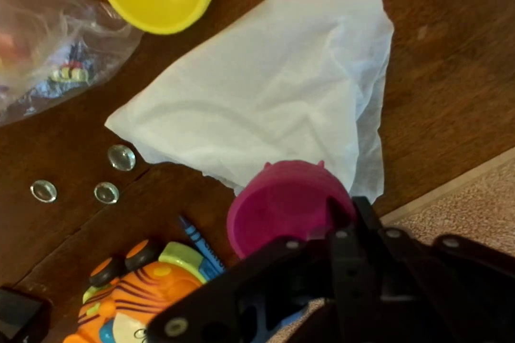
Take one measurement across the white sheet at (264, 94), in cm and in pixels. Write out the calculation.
Physical span ~ 15.1 cm
Edge pixels: (146, 87), (382, 102)
Apparent span = sqrt((382 - 146)**2 + (102 - 87)**2) = 236 px
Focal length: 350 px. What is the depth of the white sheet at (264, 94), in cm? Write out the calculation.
Distance = focal length * physical span / apparent span = 350 * 15.1 / 236 = 22.4 cm
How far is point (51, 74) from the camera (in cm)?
22.7
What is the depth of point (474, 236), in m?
0.251
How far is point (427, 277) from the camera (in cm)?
9.5
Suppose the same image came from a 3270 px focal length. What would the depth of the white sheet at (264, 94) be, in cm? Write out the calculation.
Distance = focal length * physical span / apparent span = 3270 * 15.1 / 236 = 209.2 cm
